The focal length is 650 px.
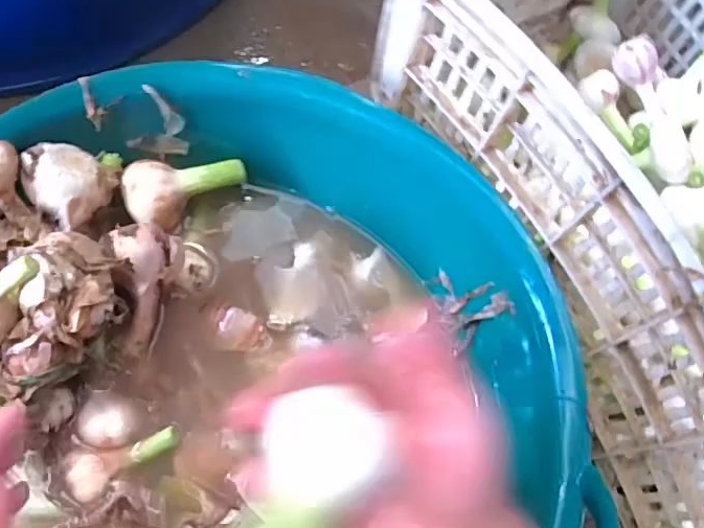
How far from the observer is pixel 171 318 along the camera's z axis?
1.573 feet

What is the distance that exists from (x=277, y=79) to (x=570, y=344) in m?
0.283

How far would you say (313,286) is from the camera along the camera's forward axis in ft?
1.699

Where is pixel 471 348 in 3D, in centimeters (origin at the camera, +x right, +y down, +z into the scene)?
(9.7, 6.3, 50.9)

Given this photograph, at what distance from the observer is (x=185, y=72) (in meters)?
0.468

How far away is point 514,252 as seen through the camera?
0.462m

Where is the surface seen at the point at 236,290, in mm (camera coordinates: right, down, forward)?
(-91, 21, 501)

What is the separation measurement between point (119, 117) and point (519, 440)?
15.09 inches

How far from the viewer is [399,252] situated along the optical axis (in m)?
0.529

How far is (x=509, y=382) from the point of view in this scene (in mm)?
468

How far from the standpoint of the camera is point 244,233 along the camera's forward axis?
0.520 m

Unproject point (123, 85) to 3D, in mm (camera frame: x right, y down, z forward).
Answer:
(-162, -140, 453)

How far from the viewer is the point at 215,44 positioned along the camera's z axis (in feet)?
2.252

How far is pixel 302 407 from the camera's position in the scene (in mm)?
231
